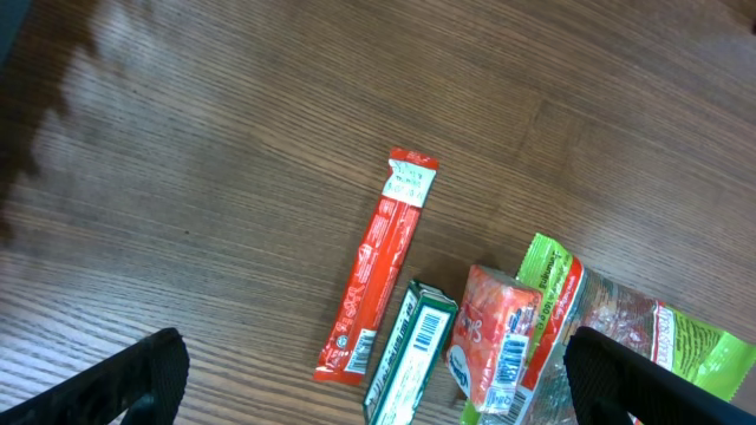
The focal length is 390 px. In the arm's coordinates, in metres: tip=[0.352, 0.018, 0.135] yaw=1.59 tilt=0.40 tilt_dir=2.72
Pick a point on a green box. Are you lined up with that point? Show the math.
Green box: at (423, 324)
Going straight down, the gripper lands at: (335, 244)
Error right in the picture ≈ 0.049 m
Error up in the picture ≈ -0.042 m
Picture right, in the arm's axes = (cos(yaw), sin(yaw)) = (cos(1.59), sin(1.59)) = (-0.019, 1.000)
Picture up, in the arm's axes = (-sin(yaw), cos(yaw)) = (-1.000, -0.019)
Move = error right × picture right + error up × picture up = 0.049 × (-0.019, 1.000) + (-0.042) × (-1.000, -0.019) = (0.041, 0.050) m
New position = tip + move = (0.352, 0.018) + (0.041, 0.050) = (0.393, 0.068) m
Length of the move = √(0.041² + 0.050²) = 0.065 m
Lined up (within 0.02 m)? 0.065 ≥ 0.02, so no
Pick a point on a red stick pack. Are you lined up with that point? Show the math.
Red stick pack: at (345, 353)
Going straight down, the gripper lands at: (335, 244)
Error right in the picture ≈ 0.006 m
Error up in the picture ≈ -0.068 m
Picture right, in the arm's axes = (cos(yaw), sin(yaw)) = (cos(1.59), sin(1.59)) = (-0.019, 1.000)
Picture up, in the arm's axes = (-sin(yaw), cos(yaw)) = (-1.000, -0.019)
Move = error right × picture right + error up × picture up = 0.006 × (-0.019, 1.000) + (-0.068) × (-1.000, -0.019) = (0.068, 0.007) m
New position = tip + move = (0.352, 0.018) + (0.068, 0.007) = (0.420, 0.025) m
Length of the move = √(0.068² + 0.007²) = 0.068 m
Lined up (within 0.02 m)? 0.068 ≥ 0.02, so no
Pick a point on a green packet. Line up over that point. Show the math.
Green packet: at (693, 348)
Going straight down, the gripper lands at: (335, 244)
Error right in the picture ≈ 0.247 m
Error up in the picture ≈ -0.074 m
Picture right, in the arm's axes = (cos(yaw), sin(yaw)) = (cos(1.59), sin(1.59)) = (-0.019, 1.000)
Picture up, in the arm's axes = (-sin(yaw), cos(yaw)) = (-1.000, -0.019)
Move = error right × picture right + error up × picture up = 0.247 × (-0.019, 1.000) + (-0.074) × (-1.000, -0.019) = (0.069, 0.248) m
New position = tip + move = (0.352, 0.018) + (0.069, 0.248) = (0.421, 0.266) m
Length of the move = √(0.069² + 0.248²) = 0.257 m
Lined up before the move (within 0.02 m)? 0.257 ≥ 0.02, so no
